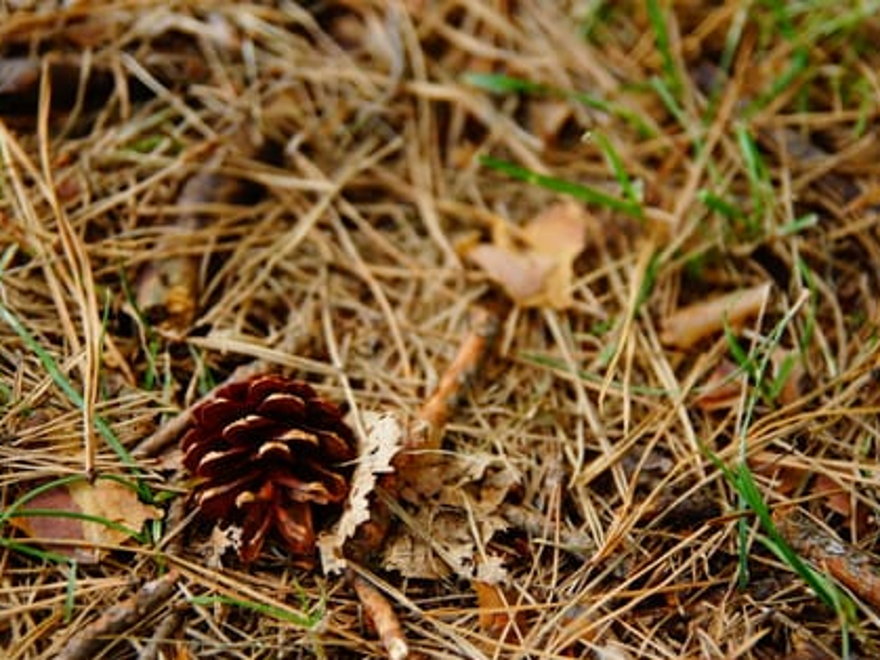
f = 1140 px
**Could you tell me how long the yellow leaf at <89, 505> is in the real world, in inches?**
1.4 in

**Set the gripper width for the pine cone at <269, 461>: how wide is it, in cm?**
4.2 cm

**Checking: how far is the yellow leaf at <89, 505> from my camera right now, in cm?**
28.2 cm

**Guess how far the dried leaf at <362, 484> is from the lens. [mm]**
284 mm

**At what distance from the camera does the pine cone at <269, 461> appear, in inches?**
11.1 in

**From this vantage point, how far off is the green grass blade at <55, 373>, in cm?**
29.4 cm

